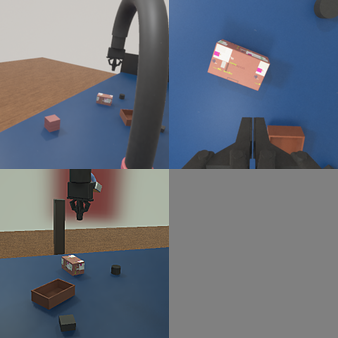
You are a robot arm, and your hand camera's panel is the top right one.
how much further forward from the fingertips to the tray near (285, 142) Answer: Roughly 0.173m
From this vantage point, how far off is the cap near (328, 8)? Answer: Roughly 0.223m
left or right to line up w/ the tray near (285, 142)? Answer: Right
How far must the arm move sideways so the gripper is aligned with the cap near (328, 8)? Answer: Right 0.102m
